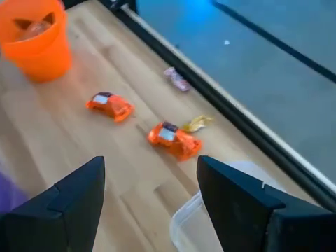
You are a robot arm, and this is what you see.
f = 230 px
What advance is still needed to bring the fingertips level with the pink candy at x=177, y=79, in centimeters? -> I'd say 36.4 cm.
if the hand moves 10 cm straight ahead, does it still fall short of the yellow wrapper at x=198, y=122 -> yep
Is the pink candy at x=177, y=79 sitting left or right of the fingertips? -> Looks like right.
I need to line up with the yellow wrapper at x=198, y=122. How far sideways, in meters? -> 0.099 m to the right to line up with the yellow wrapper at x=198, y=122.
